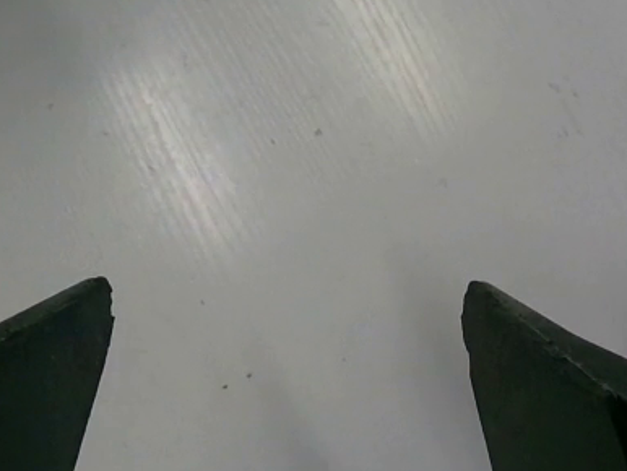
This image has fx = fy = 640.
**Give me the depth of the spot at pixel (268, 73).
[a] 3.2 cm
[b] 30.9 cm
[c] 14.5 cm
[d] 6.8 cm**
[b] 30.9 cm

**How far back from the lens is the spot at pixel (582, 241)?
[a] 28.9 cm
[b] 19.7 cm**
[a] 28.9 cm

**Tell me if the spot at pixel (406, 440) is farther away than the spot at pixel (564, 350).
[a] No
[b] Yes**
[b] Yes

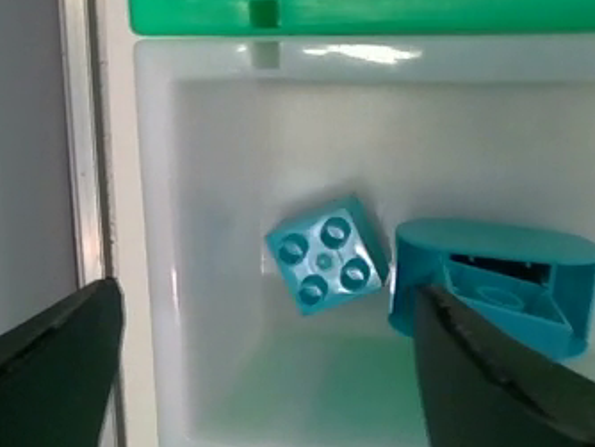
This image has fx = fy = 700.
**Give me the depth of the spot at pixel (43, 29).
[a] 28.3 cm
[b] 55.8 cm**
[a] 28.3 cm

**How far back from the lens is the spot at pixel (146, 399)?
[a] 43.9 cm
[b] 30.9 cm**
[b] 30.9 cm

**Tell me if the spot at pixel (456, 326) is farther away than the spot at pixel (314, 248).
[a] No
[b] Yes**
[a] No

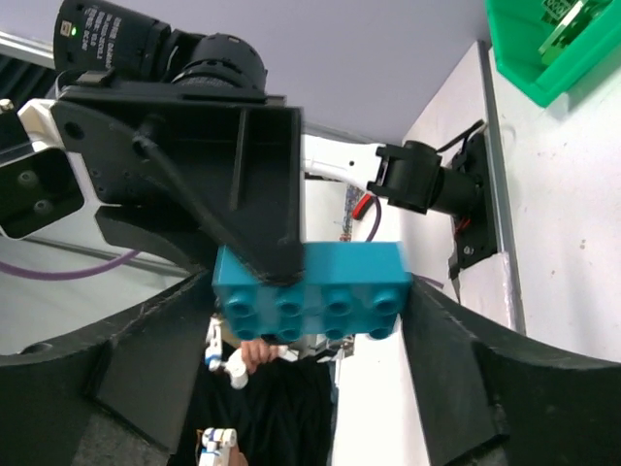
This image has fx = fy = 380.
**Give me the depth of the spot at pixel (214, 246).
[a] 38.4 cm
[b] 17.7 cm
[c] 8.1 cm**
[b] 17.7 cm

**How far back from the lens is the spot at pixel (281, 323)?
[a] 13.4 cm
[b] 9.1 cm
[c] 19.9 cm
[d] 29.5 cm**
[a] 13.4 cm

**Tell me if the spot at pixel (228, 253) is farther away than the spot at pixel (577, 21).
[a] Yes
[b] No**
[b] No

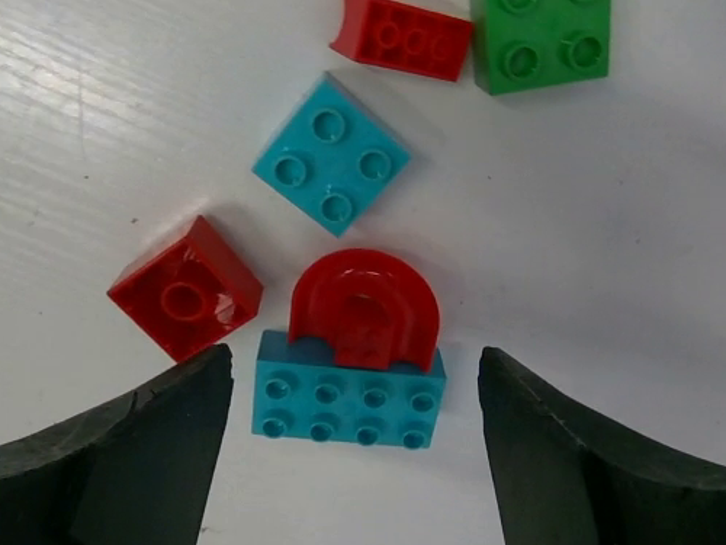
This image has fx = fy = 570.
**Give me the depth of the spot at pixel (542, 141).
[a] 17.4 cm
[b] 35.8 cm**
[a] 17.4 cm

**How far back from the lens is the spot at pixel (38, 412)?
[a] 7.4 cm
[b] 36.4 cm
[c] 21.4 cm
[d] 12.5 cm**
[c] 21.4 cm

